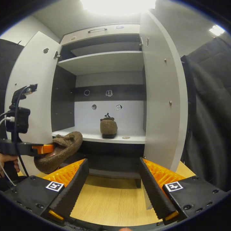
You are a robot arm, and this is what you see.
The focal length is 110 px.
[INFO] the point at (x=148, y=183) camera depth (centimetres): 8.6
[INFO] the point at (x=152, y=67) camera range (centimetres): 26.8
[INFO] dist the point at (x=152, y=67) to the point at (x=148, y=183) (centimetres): 32.2
